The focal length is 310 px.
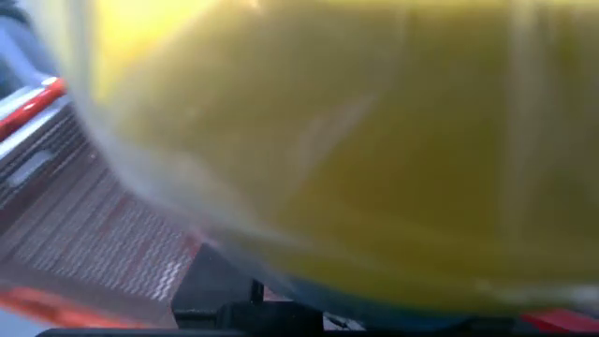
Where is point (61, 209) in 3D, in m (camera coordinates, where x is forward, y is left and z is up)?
(0.514, 0.395, -0.063)

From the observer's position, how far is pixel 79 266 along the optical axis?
0.456 m

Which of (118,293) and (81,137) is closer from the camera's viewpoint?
(118,293)

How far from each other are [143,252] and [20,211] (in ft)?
0.795

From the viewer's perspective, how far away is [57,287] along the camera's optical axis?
44.0cm

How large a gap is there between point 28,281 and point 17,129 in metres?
0.281

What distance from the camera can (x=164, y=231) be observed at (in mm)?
478

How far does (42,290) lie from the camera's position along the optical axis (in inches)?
17.30

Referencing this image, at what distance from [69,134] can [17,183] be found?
0.375 ft

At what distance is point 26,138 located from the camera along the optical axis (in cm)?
54.7

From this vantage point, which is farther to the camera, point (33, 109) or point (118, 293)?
point (33, 109)

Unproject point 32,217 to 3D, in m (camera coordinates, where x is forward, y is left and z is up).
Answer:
(0.508, 0.437, -0.076)

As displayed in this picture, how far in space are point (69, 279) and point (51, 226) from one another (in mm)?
108

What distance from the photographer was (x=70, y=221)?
1.643ft

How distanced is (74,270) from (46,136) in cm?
26.4

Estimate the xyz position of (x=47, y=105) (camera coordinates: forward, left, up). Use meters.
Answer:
(0.583, 0.474, 0.124)

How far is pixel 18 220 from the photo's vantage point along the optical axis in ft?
1.662

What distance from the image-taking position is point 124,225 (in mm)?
490

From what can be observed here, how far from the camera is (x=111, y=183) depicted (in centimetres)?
53.5

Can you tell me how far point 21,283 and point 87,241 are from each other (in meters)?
0.094
